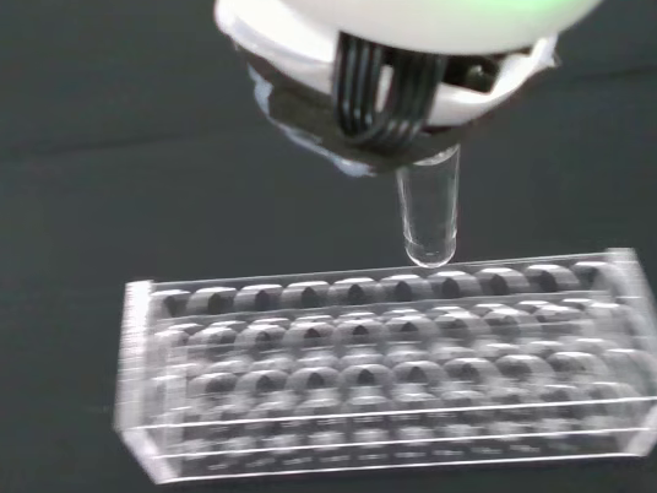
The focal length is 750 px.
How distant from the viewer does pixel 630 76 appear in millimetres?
554

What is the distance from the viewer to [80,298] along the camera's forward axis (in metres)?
0.467

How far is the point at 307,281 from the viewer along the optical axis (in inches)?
18.01

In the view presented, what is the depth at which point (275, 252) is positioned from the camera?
479mm

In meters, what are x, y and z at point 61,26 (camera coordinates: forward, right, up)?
(0.626, -0.221, 0.183)

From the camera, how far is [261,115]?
1.810 feet

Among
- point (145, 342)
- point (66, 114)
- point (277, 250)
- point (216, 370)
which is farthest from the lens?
point (66, 114)

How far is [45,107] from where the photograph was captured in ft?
1.869

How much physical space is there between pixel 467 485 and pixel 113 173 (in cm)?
31.5

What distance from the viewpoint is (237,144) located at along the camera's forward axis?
53.7 centimetres

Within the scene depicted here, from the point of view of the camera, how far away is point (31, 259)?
487mm

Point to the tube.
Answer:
[427, 214]

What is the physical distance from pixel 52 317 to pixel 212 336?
0.360ft

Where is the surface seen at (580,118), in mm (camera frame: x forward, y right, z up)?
(533, 177, 90)

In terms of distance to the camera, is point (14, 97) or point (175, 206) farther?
point (14, 97)

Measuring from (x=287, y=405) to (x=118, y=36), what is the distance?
1.201 feet

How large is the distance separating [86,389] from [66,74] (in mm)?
278

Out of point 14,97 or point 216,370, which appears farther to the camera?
point 14,97

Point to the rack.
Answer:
[400, 368]
